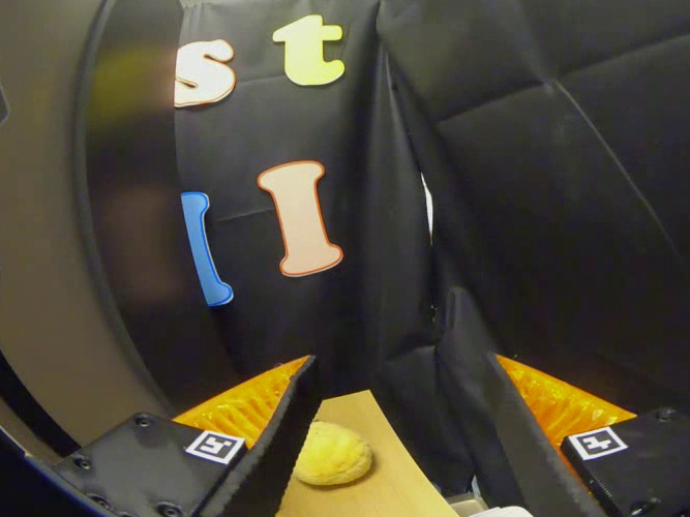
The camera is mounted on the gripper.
**how far apart point (311, 135) and point (240, 224)
In inches, please. Round it.**
3

**How much is the distance from point (412, 389) to point (329, 182), in inches? Round it.**
7

**Point (329, 182) is less than 18 in from camera, true? Write 1 for yes and 0 for no.**
1

**Could you estimate how far point (412, 389) is from the camera, in inches? Round it.**
9

**closest to cam between point (358, 307) and point (240, 224)?**
point (240, 224)

**please estimate depth for point (296, 122)
In inches, please. Round it.**
7

